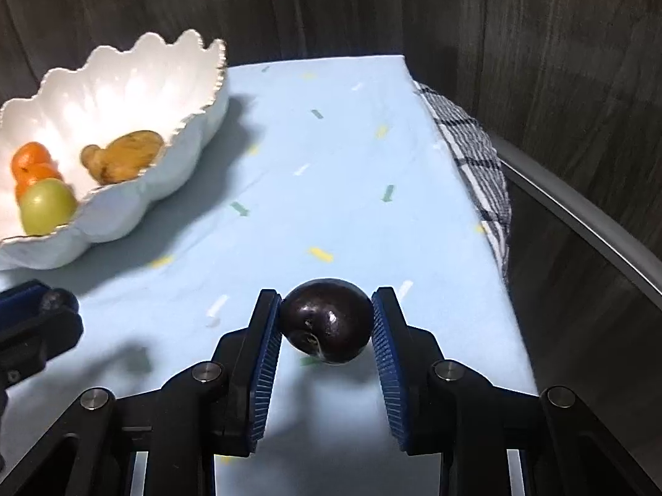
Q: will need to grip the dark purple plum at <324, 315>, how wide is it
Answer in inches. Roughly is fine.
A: 1 in
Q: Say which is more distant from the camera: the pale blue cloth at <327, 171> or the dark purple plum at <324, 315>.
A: the pale blue cloth
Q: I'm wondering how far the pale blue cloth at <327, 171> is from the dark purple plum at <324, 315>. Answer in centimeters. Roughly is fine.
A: 16 cm
